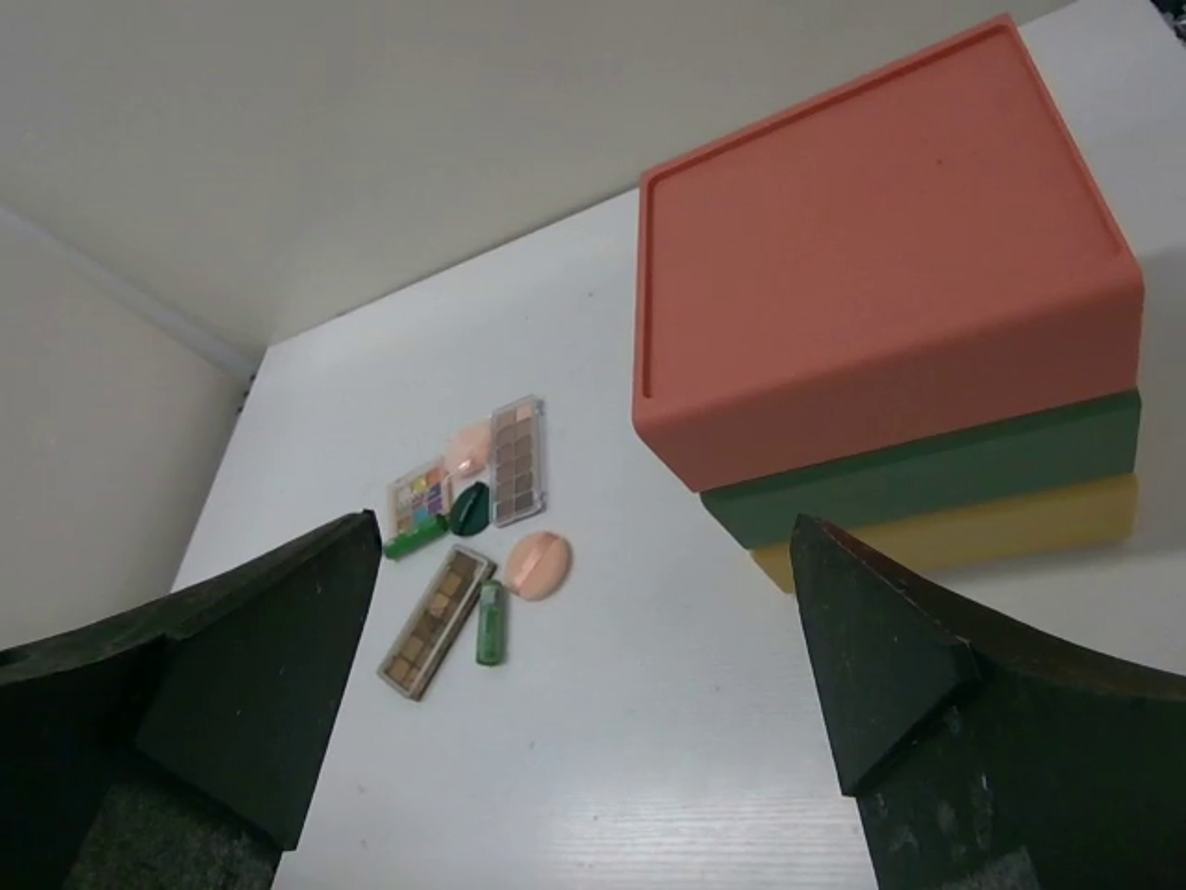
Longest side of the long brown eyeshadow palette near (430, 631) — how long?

Measured end to end, the long brown eyeshadow palette near (430, 631) is approximately 5.0 inches.

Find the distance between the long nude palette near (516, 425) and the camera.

The camera sees the long nude palette near (516, 425) at a depth of 27.7 inches.

